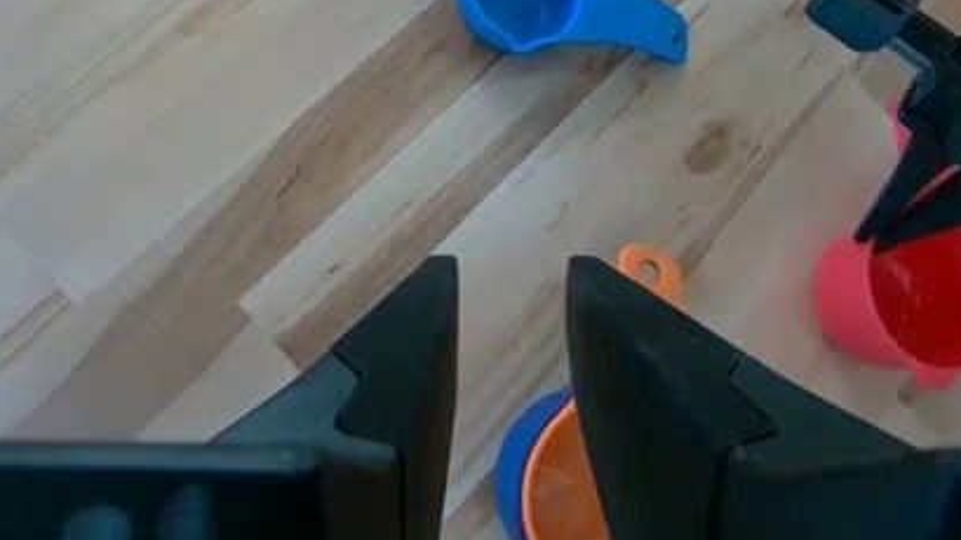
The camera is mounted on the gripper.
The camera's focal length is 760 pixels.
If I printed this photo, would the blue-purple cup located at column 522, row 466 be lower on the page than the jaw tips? yes
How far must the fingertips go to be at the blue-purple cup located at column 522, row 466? 0.214 metres
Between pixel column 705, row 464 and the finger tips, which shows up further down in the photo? pixel column 705, row 464
